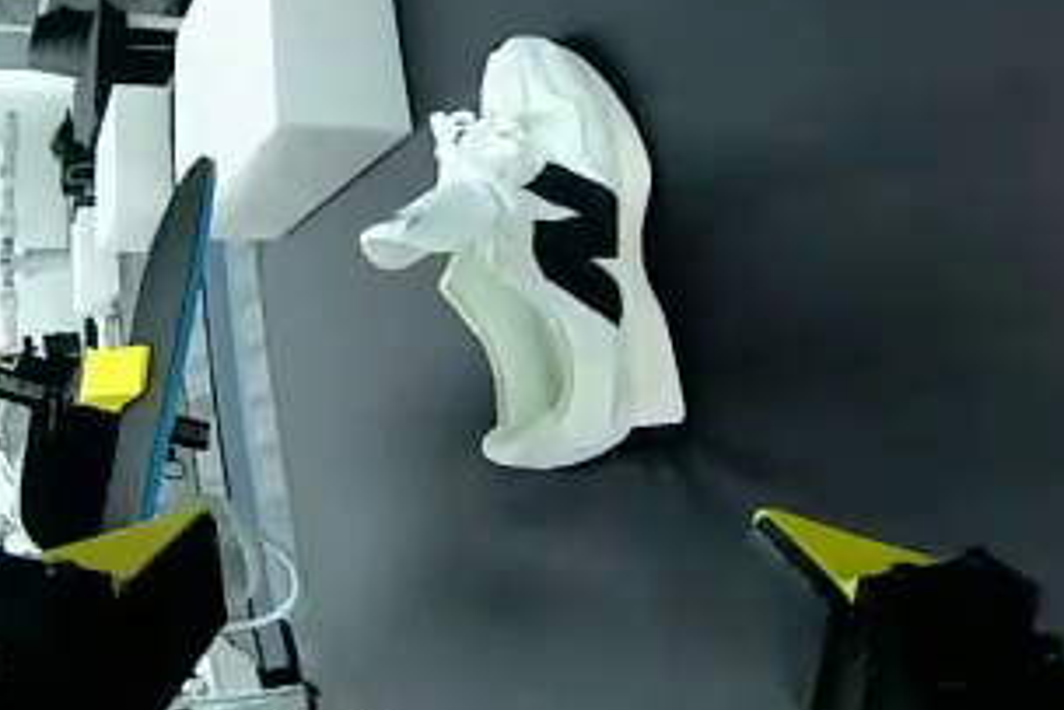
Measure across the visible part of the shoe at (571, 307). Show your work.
Actual span ≈ 23.5 cm
Endpoints: (455, 114), (642, 426)
Span in pixels = sqrt((642 - 455)^2 + (426 - 114)^2) = 364 px
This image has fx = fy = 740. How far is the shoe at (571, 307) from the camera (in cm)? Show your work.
Distance = focal length * actual span / span in pixels = 740 * 23.5 / 364 = 47.8 cm
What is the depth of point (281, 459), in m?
1.025
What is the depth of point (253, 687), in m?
2.076
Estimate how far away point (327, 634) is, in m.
0.931
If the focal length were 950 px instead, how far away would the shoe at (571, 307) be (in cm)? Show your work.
Distance = focal length * actual span / span in pixels = 950 * 23.5 / 364 = 61.3 cm
